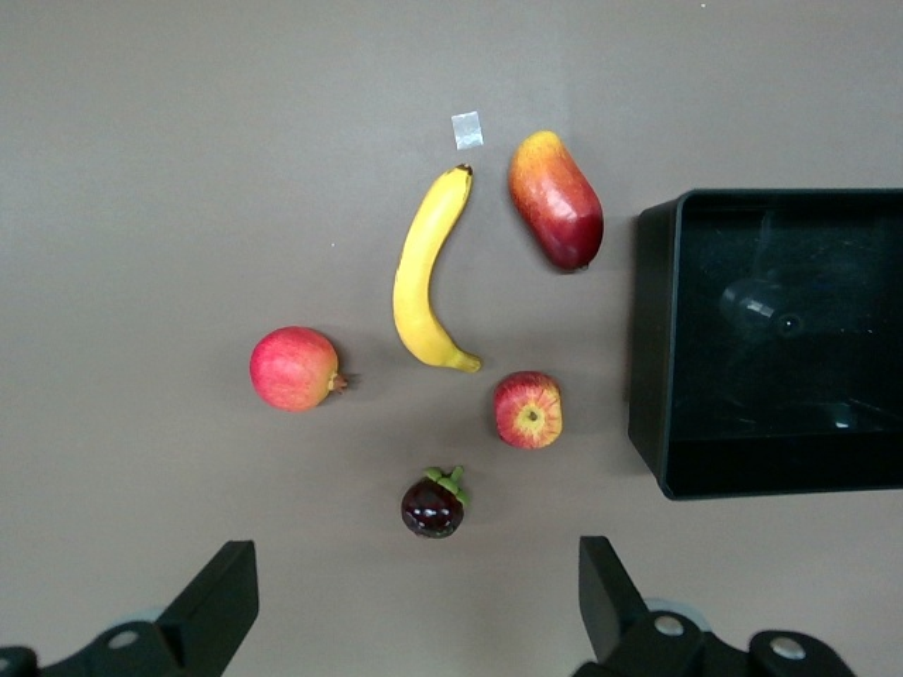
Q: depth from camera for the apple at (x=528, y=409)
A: 485 mm
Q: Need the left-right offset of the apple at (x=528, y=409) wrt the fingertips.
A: right 74 mm
